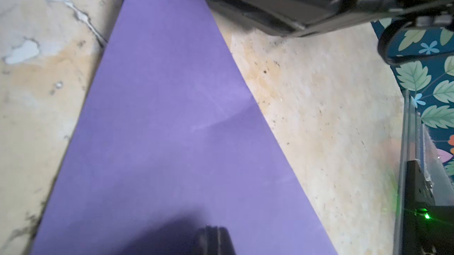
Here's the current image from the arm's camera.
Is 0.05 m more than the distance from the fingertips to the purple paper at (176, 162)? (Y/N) Y
